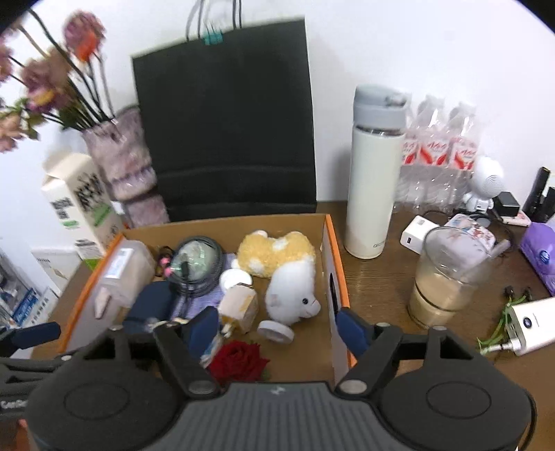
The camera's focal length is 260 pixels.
> Roughly how far is the point at (90, 133) from the point at (307, 326) in the actual scene? Use cm.
about 43.0 cm
> Can you tell how far the point at (119, 191) is from the camera? Use cm.
about 37.2 cm
> For this image, determine the depth of the point at (90, 133). Use cm.
about 29.6 cm
> Please compute the straight-line distance between the point at (445, 207) and the point at (76, 330). Use cm.
about 63.9 cm
> hey which is further back, the point at (445, 207) or the point at (198, 128)
the point at (445, 207)
> What's the depth to the point at (109, 197)? Use cm.
about 37.7 cm
